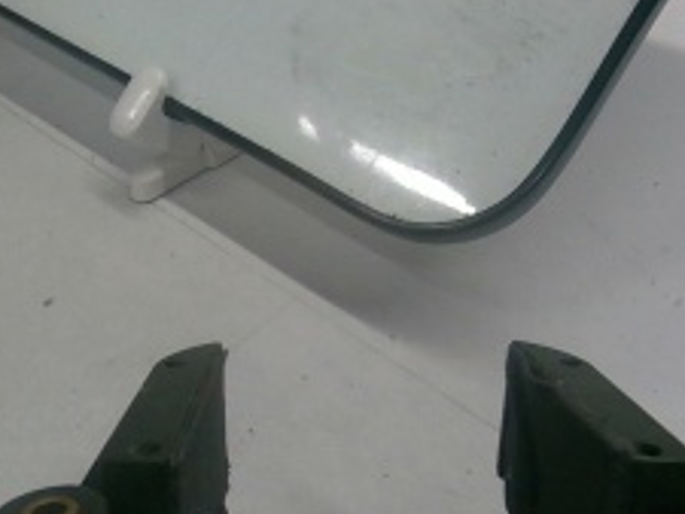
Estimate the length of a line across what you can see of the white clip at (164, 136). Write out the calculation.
True size ≈ 3.4 cm
Edges: (134, 78), (186, 178)
Size in the image = √((186 - 134)² + (178 - 78)²) = 113 px
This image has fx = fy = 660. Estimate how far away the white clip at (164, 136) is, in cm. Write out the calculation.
Distance = focal length × true size / size in the image = 660 × 3.4 / 113 = 19.9 cm
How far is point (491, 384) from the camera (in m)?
0.169
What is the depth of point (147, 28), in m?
0.197
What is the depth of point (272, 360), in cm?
17.3
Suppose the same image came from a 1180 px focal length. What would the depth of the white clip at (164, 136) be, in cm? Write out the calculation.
Distance = focal length × true size / size in the image = 1180 × 3.4 / 113 = 35.5 cm
